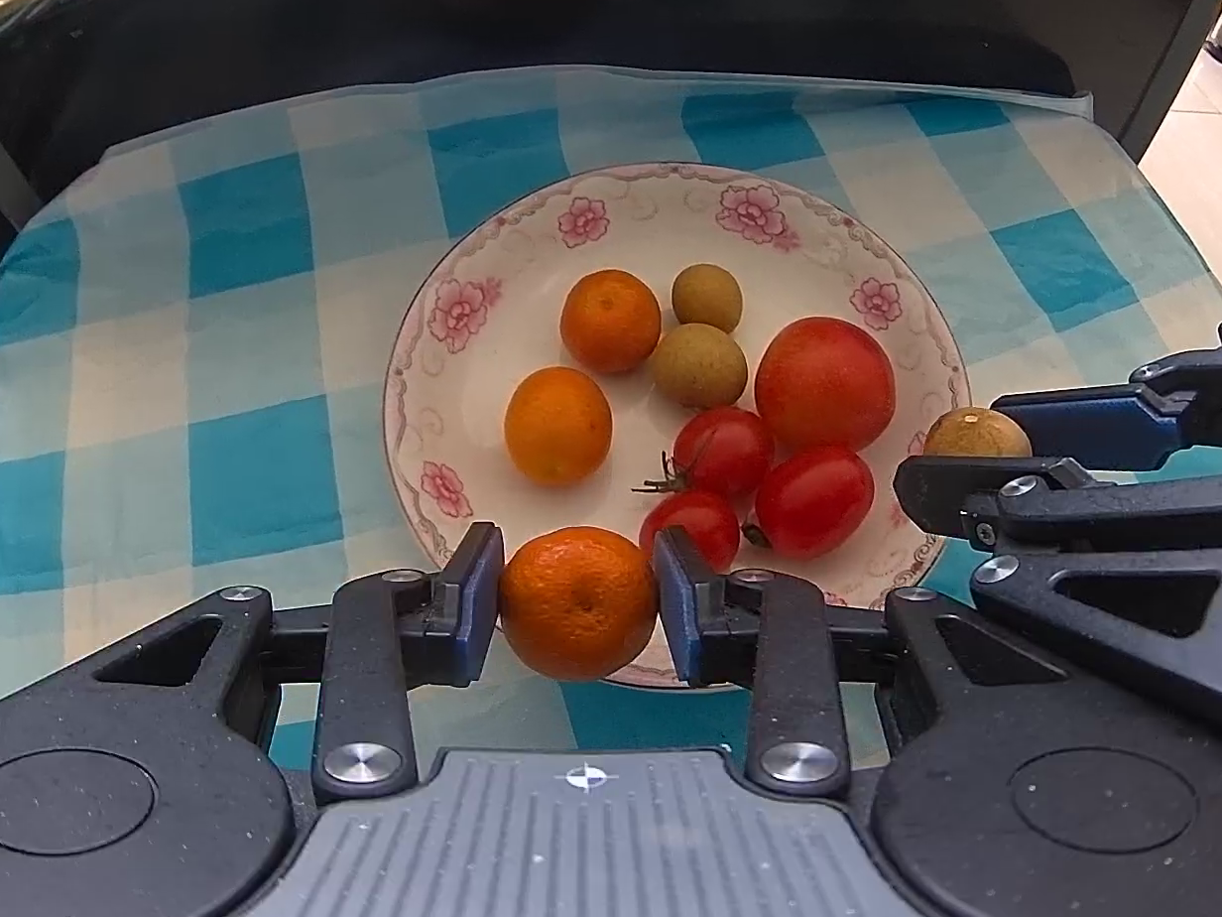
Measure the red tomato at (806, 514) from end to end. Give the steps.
Actual size ≈ 3.6 cm
Endpoints: (785, 557), (841, 446)
Size in the image = √((841 − 785)² + (557 − 446)²) = 124 px
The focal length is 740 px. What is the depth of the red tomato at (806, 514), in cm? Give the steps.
Depth = focal length × actual size / size in the image = 740 × 3.6 / 124 = 21.5 cm
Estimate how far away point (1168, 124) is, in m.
0.76
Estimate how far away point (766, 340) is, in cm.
25.8
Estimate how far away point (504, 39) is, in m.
0.28
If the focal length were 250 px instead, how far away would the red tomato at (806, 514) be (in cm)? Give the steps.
Depth = focal length × actual size / size in the image = 250 × 3.6 / 124 = 7.3 cm
